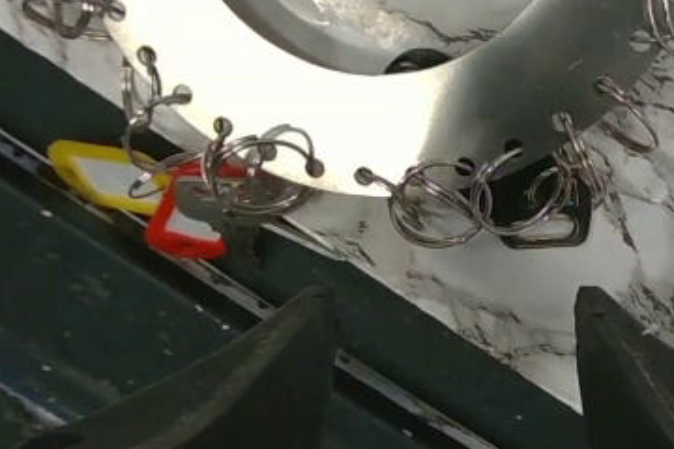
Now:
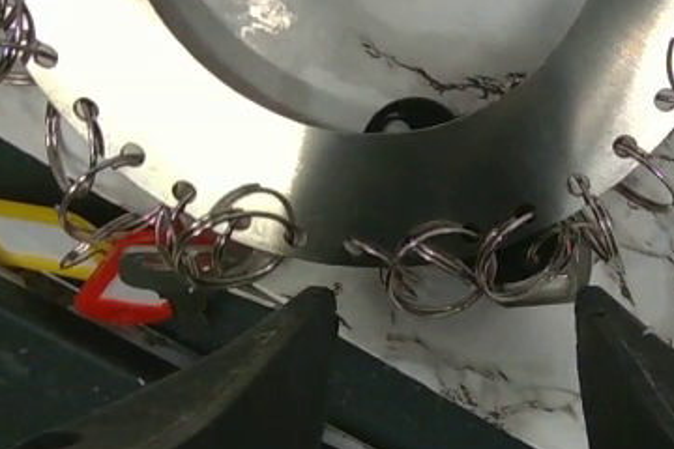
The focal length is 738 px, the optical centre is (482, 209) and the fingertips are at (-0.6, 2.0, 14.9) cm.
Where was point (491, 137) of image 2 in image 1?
[482, 77]
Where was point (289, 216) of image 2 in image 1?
[309, 149]
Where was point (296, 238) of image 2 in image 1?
[315, 169]
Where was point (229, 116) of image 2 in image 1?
[263, 65]
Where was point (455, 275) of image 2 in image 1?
[454, 206]
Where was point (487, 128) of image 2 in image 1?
[478, 68]
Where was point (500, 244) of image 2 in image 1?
[492, 175]
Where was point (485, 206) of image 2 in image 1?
[477, 141]
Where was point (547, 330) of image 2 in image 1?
[553, 273]
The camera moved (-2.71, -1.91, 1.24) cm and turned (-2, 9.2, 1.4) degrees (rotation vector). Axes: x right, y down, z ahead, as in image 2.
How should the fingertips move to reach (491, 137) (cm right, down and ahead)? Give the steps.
In image 1: (482, 77)
Lens distortion: small
Corrected for the turn = (482, 77) rotated by (2, -9.2, -1.4) degrees = (358, 50)
Shift in x = 358 - 491 = -133 px
Pixels from centre = 358 - 482 = -124 px
Depth = (focal length × move right - pixels from centre × move ahead) / shift = (738 × (-2.71) - (-124) × 1.24) / (-133) = (-1999.98 - (-153.76)) / (-133) = -1846.22 / (-133) = 13.9 cm
Right of the camera = (x - centre x) × depth / focal length = (491 - 482) × 13.9 / 738 = 0.2 cm
Down from the camera = (y - centre y) × depth / focal length = (137 - 209) × 13.9 / 738 = -1.4 cm
Offset = (right, down, depth) - fingertips = (0.2, -1.4, 13.9) - (-0.6, 2.0, 14.9) = (0.8, -3.4, -1.0) cm
Is that point where the fingertips would close? no
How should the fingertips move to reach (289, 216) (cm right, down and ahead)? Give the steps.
In image 1: (309, 149)
Lens distortion: small
Corrected for the turn = (309, 149) rotated by (2, -9.2, -1.4) degrees = (175, 125)
Shift in x = 175 - 289 = -114 px
Pixels from centre = 175 - 482 = -307 px
Depth = (focal length × move right - pixels from centre × move ahead) / shift = (738 × (-2.71) - (-307) × 1.24) / (-114) = (-1999.98 - (-380.68)) / (-114) = -1619.3 / (-114) = 14.2 cm
Right of the camera = (x - centre x) × depth / focal length = (289 - 482) × 14.2 / 738 = -3.7 cm
Down from the camera = (y - centre y) × depth / focal length = (216 - 209) × 14.2 / 738 = 0.1 cm
Offset = (right, down, depth) - fingertips = (-3.7, 0.1, 14.2) - (-0.6, 2.0, 14.9) = (-3.1, -1.9, -0.7) cm
Is that point where the fingertips would close? maybe
